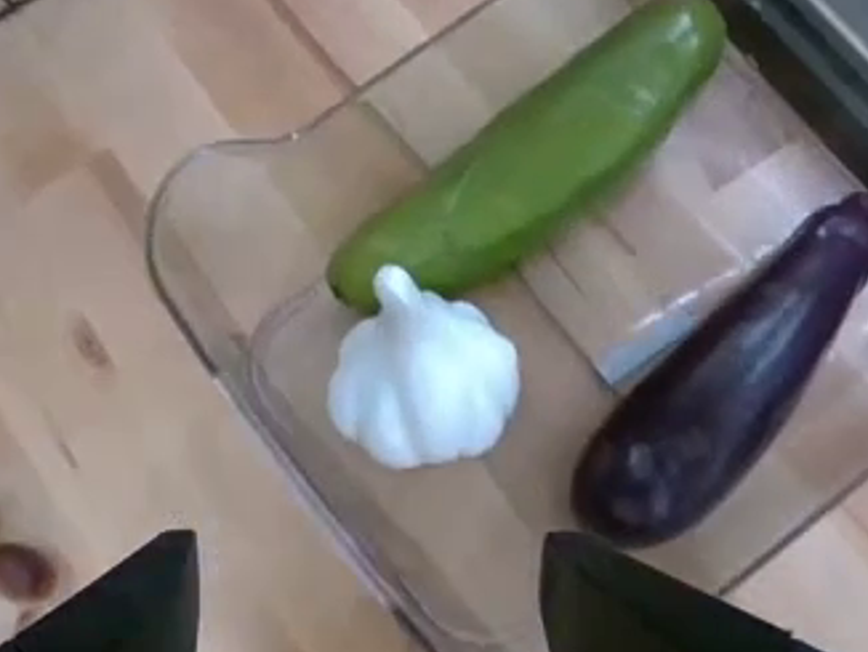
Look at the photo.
Verify: width of the green cucumber at pixel [555, 158] > 24 millimetres? True or false?
True.

How long do you think the green cucumber at pixel [555, 158] is? Don't use digits.
One hundred fifty-eight millimetres.

What's the camera's distance to the green cucumber at pixel [555, 158]? Don't use digits.
Two hundred eighty-two millimetres.

